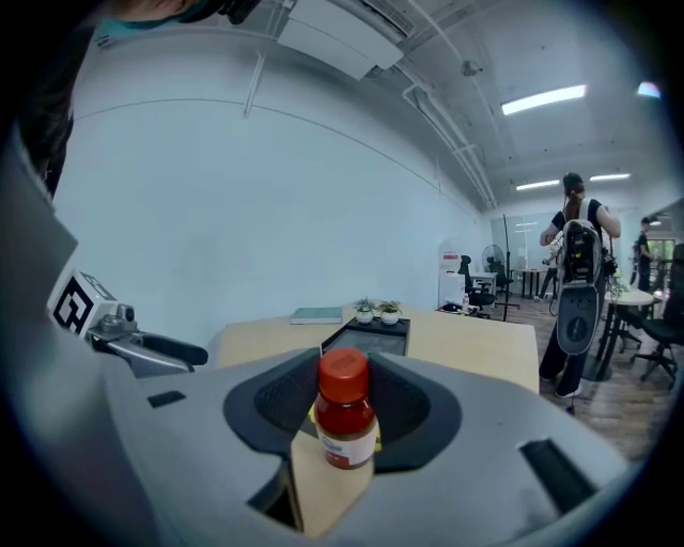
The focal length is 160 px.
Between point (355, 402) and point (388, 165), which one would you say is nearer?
point (355, 402)

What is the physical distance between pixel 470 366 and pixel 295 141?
1.493m

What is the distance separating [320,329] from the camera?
2.236 feet

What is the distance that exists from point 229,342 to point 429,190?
2676 millimetres

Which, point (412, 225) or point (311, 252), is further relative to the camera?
point (412, 225)

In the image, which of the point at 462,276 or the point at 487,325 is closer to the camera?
the point at 487,325

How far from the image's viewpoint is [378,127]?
1.464m

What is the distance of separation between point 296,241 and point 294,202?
0.256 meters

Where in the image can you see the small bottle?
(345,422)

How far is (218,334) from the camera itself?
2.288 ft

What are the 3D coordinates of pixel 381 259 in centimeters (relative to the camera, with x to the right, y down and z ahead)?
(33.9, -9.8, 138.7)

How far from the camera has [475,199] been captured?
3.828 m

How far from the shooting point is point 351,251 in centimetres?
119.9

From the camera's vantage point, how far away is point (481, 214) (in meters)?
4.195

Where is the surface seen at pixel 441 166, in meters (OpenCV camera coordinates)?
(1.877, -1.966, 2.438)

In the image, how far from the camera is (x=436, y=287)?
2047 millimetres

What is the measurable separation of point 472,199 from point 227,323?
5788 millimetres

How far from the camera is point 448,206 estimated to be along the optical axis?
7.969ft
